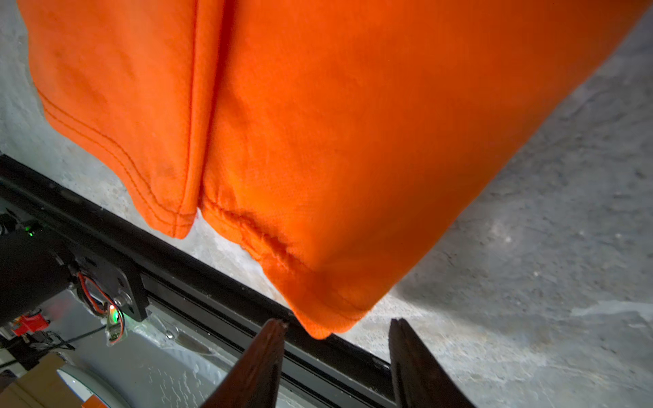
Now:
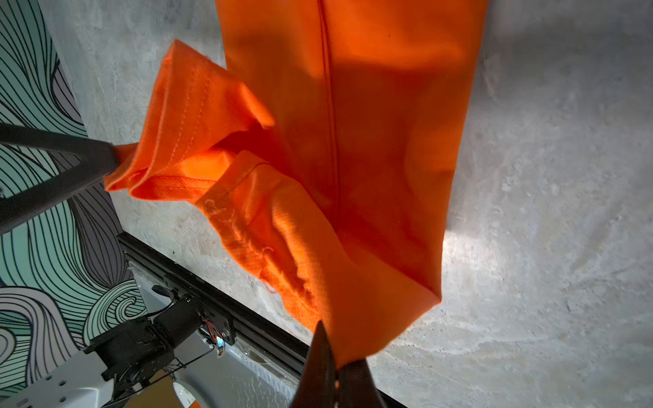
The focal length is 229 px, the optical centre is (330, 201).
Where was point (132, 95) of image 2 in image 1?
out of view
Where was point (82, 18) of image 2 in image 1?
out of view
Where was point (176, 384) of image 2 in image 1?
[60, 371]
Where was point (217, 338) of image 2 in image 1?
[111, 308]
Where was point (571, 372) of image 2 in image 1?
out of view
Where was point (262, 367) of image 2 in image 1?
[204, 359]
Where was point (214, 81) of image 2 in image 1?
out of view
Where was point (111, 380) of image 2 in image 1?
out of view
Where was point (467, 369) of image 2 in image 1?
out of view
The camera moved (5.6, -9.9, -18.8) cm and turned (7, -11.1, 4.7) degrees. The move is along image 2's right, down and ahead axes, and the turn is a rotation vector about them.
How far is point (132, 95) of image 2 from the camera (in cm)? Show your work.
Match in image 1: out of view, so can't triangulate
Depth ≈ 31.9 cm
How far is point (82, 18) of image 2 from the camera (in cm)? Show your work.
Match in image 1: out of view, so can't triangulate
Depth ≈ 31.3 cm
